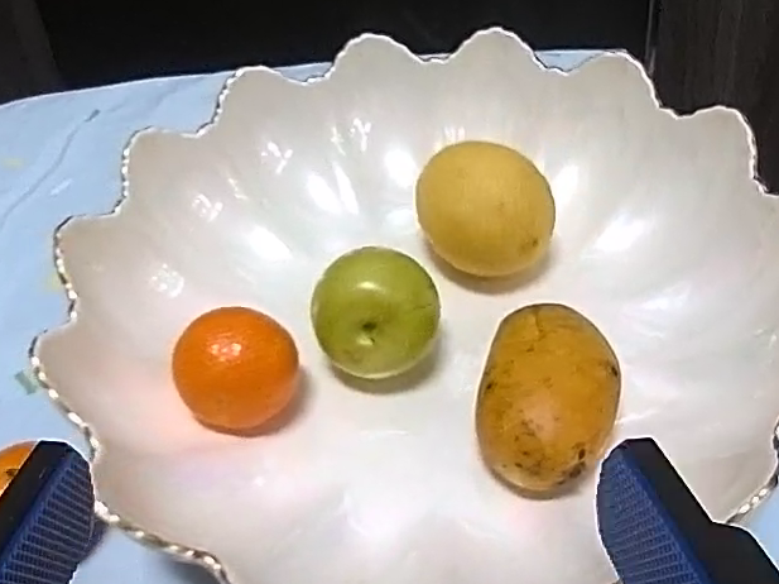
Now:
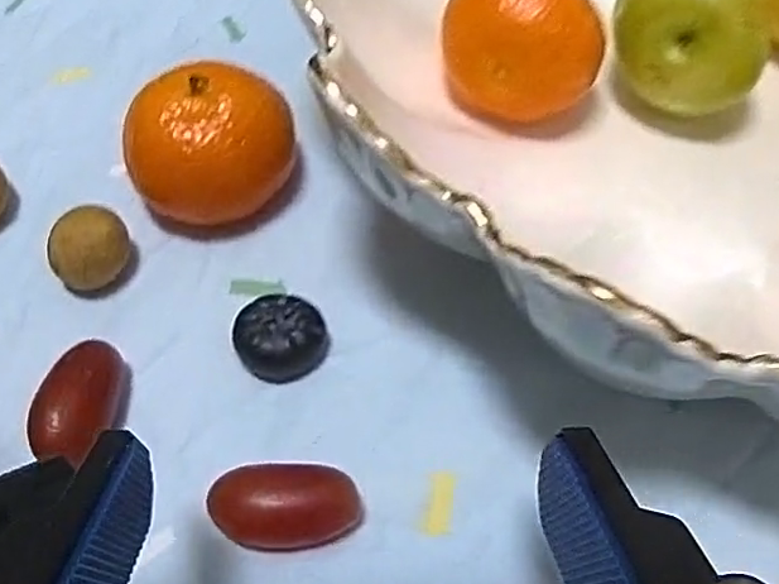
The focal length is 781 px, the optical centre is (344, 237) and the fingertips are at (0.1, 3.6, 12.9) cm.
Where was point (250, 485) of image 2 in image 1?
out of view
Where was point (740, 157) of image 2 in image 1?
[435, 391]
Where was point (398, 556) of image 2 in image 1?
out of view
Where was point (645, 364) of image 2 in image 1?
out of view
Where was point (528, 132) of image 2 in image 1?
[261, 432]
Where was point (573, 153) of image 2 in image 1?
[300, 438]
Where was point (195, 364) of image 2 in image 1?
out of view
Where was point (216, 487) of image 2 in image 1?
out of view
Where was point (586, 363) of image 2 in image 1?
out of view
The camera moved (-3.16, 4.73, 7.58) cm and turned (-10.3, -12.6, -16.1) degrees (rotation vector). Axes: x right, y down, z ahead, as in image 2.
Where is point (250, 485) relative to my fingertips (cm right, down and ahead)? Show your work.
Same point in image 1: out of view, so can't triangulate
Depth ≈ 15.0 cm
Right of the camera ≈ -1.9 cm
Down from the camera ≈ 5.0 cm
From the fingertips = (right, down, depth) - fingertips = (-1.9, 5.0, 15.0) - (0.1, 3.6, 12.9) = (-2.0, 1.4, 2.1) cm
Is that point where the fingertips would close? no
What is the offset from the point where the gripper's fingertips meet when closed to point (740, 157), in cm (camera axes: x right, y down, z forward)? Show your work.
Same point in image 1: (435, 391)
Lens distortion: too large to triangulate
Depth ≈ 20.6 cm
Right of the camera ≈ 11.6 cm
Down from the camera ≈ -2.3 cm
From the fingertips = (right, down, depth) - fingertips = (11.6, -2.3, 20.6) - (0.1, 3.6, 12.9) = (11.5, -5.9, 7.7) cm
Is that point where the fingertips would close? no
